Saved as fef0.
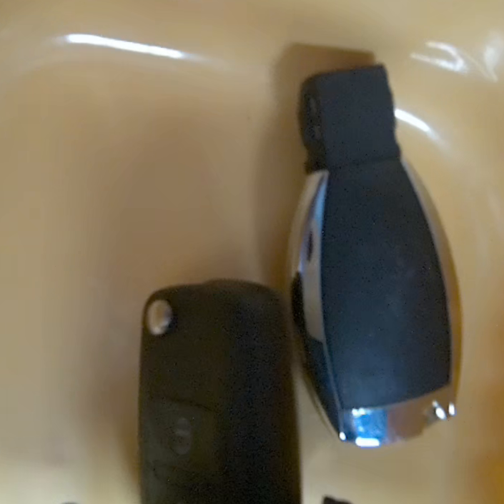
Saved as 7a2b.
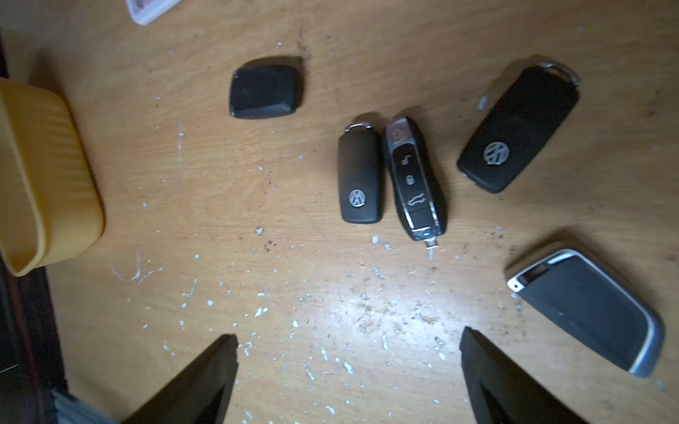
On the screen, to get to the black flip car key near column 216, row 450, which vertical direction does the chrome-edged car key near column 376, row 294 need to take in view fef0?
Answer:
Down.
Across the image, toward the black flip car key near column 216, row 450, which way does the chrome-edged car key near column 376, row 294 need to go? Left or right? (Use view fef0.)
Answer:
Left.
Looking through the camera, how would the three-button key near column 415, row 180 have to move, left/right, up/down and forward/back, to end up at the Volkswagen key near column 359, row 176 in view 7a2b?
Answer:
3.4 centimeters to the left, 0.4 centimeters up and 1.8 centimeters forward.
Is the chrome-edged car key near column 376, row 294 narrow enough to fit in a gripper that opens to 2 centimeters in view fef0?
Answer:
No.
